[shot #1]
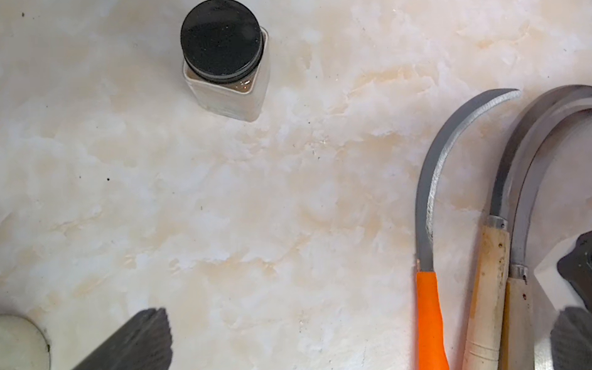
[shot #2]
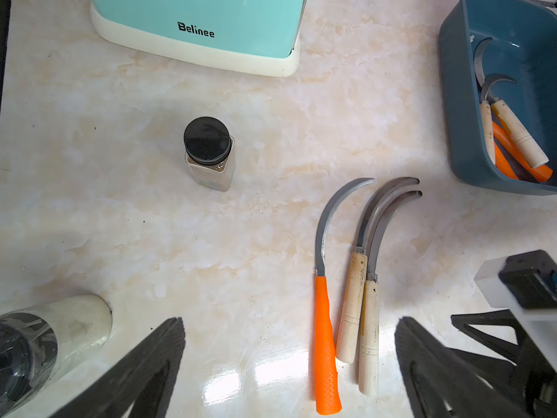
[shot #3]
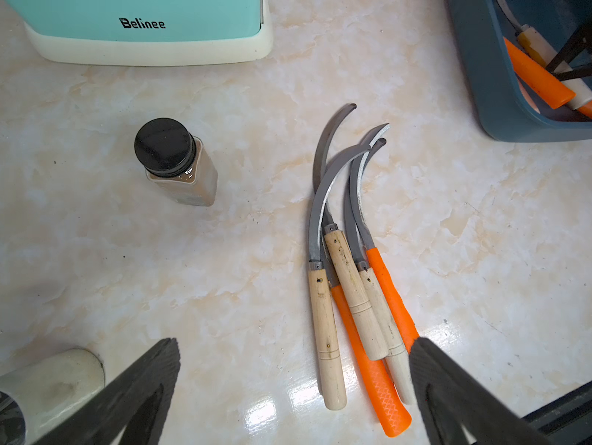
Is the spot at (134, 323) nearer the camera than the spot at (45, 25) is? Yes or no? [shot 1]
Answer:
Yes
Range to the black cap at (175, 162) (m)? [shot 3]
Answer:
0.186 m
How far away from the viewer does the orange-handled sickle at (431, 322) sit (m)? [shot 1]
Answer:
0.311 m
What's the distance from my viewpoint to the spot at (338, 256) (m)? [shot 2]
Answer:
0.329 m
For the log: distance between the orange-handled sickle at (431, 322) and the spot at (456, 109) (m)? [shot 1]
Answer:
0.153 m
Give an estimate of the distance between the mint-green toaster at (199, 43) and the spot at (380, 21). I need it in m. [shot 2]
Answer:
0.339 m
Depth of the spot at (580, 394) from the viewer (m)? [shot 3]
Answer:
0.308 m
